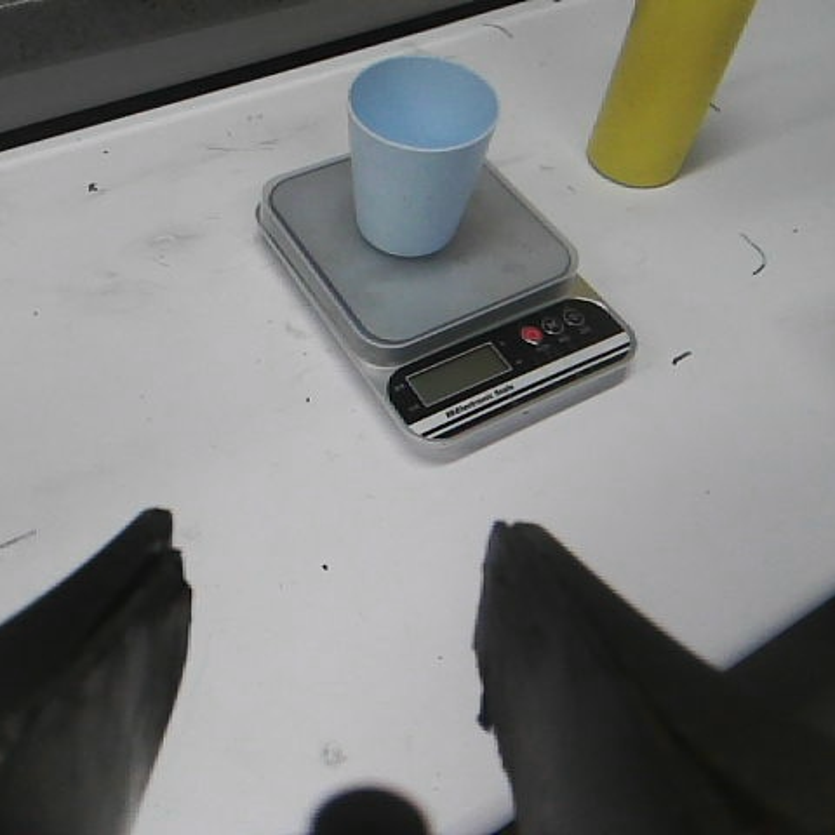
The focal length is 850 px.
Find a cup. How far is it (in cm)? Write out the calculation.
Pixel: (423, 113)
Edges: (376, 247), (439, 59)
Size in the image = √((439 − 376)² + (247 − 59)²) = 198 px
Physical size ≈ 10.0 cm
Depth = focal length × physical size / size in the image = 850 × 10.0 / 198 = 42.9 cm
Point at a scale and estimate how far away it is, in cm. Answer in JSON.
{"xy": [477, 338], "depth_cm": 45.6}
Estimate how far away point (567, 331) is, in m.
0.46
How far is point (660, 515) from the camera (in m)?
0.42
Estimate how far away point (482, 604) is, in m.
0.12
